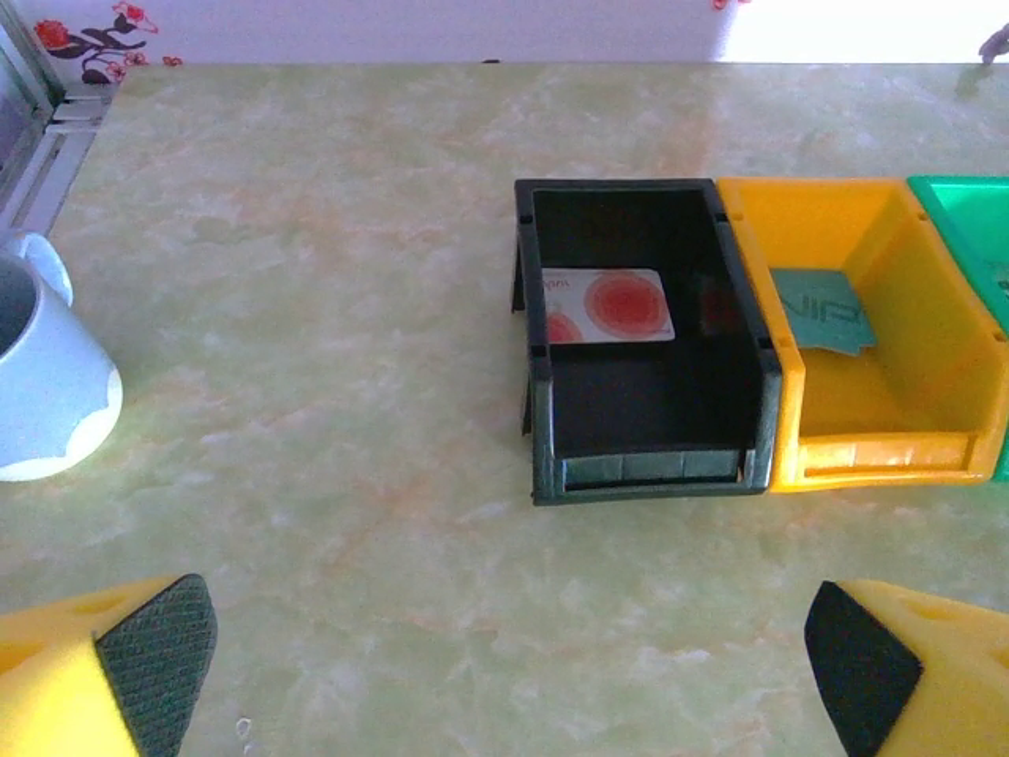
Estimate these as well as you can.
How wide is the black bin @ <628, 418> where the fingers would close on it (centimeters)? Answer: Roughly 12.0 cm.
Tell which is farther away: the pale blue mug or the orange bin @ <912, 410>. Answer: The orange bin.
Range to the black bin @ <628, 418> (centimeters)? Answer: Roughly 36.1 cm.
